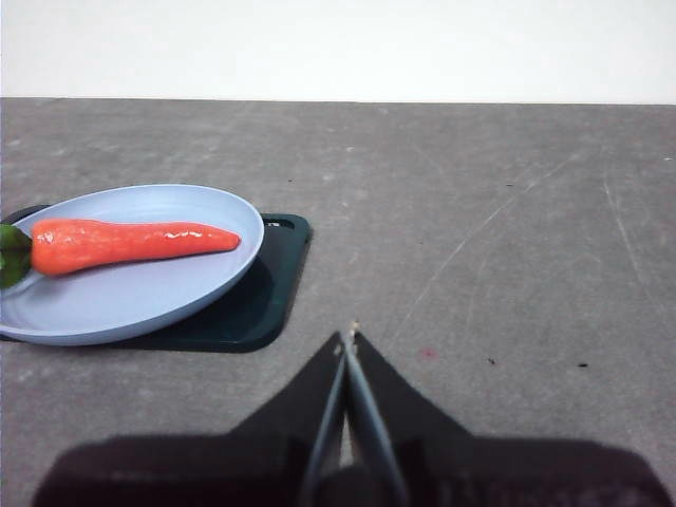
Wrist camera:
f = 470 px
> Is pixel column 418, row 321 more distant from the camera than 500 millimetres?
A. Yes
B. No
B
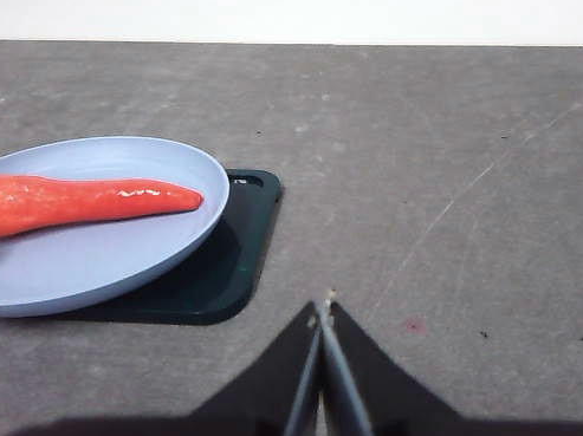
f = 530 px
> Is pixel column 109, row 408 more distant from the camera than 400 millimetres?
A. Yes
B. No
B
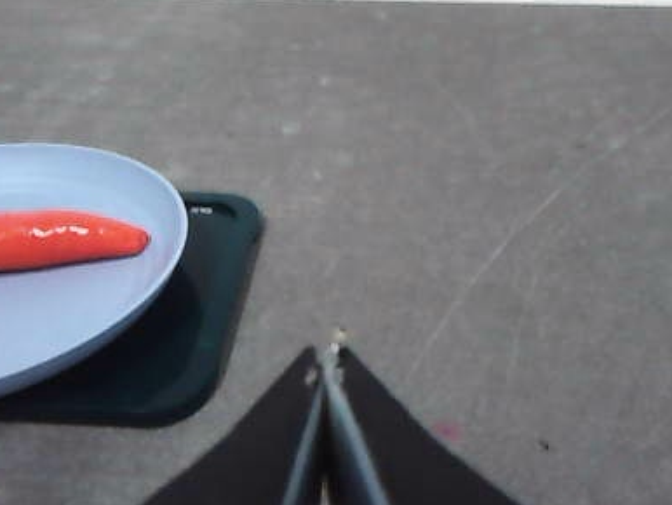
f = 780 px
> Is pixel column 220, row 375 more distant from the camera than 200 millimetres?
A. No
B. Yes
B
